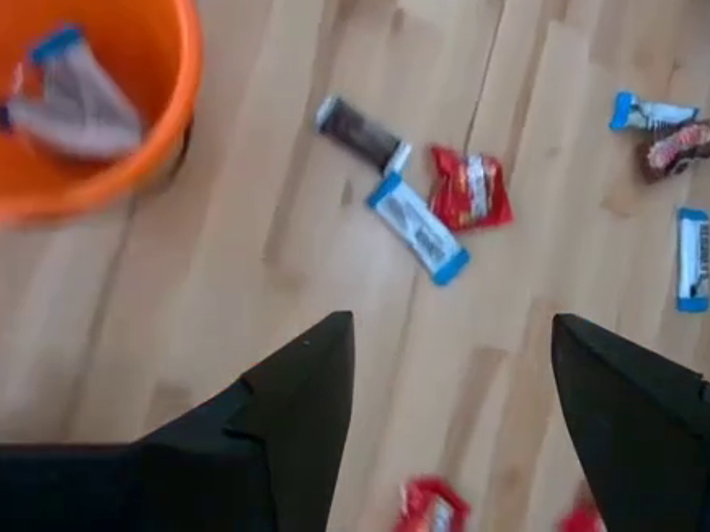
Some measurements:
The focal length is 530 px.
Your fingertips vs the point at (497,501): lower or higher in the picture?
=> higher
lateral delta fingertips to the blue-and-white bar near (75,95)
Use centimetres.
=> left by 21.6
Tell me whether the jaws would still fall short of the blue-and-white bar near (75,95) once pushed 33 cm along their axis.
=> no
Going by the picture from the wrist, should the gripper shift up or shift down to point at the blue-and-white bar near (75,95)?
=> up
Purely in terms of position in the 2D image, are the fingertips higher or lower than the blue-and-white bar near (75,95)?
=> lower
